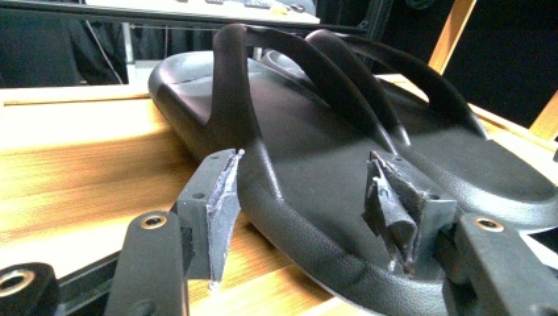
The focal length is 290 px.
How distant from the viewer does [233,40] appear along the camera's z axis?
0.579 ft

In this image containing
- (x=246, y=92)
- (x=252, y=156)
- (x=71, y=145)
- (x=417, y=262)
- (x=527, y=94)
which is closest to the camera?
(x=417, y=262)

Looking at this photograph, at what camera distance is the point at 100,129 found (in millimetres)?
190

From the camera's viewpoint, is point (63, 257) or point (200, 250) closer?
point (200, 250)

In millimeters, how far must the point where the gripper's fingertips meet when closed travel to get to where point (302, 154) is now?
39

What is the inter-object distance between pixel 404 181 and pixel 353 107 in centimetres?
11.0

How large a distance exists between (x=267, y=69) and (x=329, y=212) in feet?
0.60

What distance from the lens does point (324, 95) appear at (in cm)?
19.9

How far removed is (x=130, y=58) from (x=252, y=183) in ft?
5.44

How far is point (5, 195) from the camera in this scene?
134 millimetres

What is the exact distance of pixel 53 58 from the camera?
131.3 centimetres

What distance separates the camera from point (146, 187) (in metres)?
0.15

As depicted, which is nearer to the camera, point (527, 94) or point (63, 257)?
point (63, 257)

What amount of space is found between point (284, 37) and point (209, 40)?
6.672 feet

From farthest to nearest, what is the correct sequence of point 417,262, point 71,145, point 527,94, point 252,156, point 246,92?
point 527,94, point 71,145, point 246,92, point 252,156, point 417,262

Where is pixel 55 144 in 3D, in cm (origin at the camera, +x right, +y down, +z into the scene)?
(-13.5, -0.8, 17.1)

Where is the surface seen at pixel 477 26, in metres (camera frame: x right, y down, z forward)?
(0.726, -0.481, 1.038)

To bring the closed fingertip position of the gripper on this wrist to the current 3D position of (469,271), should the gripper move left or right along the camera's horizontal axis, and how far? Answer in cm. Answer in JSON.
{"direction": "right", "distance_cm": 3.0}

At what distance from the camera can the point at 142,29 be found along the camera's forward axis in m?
1.76

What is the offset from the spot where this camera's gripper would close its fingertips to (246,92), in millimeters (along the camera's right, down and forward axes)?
(-24, -37, 18)

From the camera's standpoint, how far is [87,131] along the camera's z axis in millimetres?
187

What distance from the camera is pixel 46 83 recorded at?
4.610 ft

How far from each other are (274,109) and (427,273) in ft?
0.47

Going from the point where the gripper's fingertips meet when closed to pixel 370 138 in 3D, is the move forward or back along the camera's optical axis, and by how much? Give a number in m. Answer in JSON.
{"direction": "forward", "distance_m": 0.063}

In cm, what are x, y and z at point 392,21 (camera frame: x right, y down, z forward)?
(53.9, -64.6, 134.4)

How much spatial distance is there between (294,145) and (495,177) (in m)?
0.12

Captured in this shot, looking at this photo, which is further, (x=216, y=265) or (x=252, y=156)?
(x=252, y=156)
